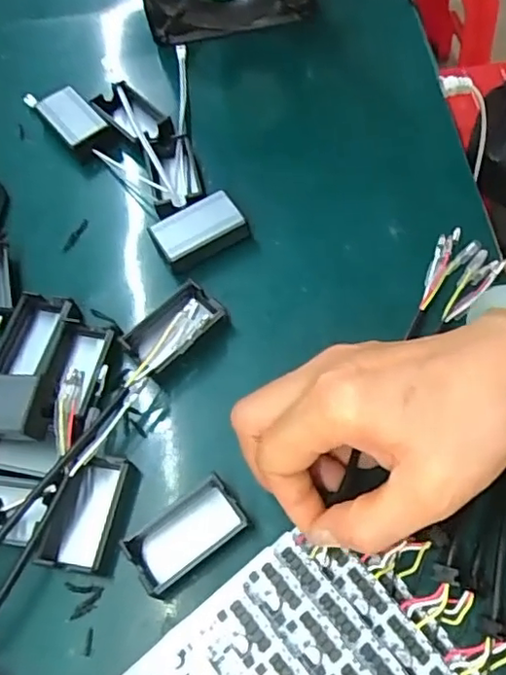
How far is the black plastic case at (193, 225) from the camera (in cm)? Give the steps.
Edges: (160, 252), (239, 210)
Actual span: about 5.2 cm
Span in pixels = sqrt((239 - 160)^2 + (252 - 210)^2) = 89 px
Focal length: about 600 px
Depth = focal length * actual span / span in pixels = 600 * 5.2 / 89 = 35.1 cm
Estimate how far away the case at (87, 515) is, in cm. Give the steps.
Edges: (115, 458), (63, 567)
Actual span: about 5.7 cm
Span in pixels = sqrt((115 - 63)^2 + (567 - 458)^2) = 121 px
Depth = focal length * actual span / span in pixels = 600 * 5.7 / 121 = 28.3 cm
